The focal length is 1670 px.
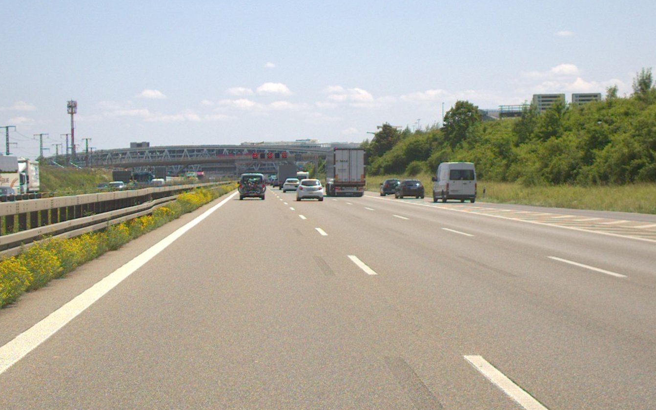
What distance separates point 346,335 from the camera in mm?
15599

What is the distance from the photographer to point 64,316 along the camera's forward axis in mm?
17254

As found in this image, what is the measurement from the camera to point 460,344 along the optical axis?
14763 millimetres

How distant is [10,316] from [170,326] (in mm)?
2048

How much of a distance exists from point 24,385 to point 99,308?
6.44 meters

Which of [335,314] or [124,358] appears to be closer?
[124,358]

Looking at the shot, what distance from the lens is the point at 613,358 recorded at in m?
13.8

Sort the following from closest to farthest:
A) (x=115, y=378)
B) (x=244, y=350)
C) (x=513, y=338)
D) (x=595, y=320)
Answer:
(x=115, y=378) < (x=244, y=350) < (x=513, y=338) < (x=595, y=320)

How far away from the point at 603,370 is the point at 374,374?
1775 mm

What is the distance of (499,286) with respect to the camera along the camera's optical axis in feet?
72.5

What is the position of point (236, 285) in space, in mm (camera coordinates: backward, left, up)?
(-21999, 1197, -1060)

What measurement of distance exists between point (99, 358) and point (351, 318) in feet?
14.8

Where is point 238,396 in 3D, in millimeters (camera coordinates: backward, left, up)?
(-11280, 603, -1281)

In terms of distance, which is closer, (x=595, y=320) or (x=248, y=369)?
(x=248, y=369)

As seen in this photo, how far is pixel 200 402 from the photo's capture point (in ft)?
35.8

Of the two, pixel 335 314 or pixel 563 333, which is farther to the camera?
pixel 335 314

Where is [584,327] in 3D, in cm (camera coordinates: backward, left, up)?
(-1650, -251, -119)

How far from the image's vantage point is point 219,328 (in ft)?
52.9

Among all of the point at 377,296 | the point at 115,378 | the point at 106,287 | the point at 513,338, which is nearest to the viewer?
the point at 115,378

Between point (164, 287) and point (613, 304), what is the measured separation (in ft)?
19.4

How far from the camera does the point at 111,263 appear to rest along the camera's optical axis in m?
26.6

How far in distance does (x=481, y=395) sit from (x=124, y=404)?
2436 millimetres

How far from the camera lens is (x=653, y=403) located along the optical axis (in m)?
11.0
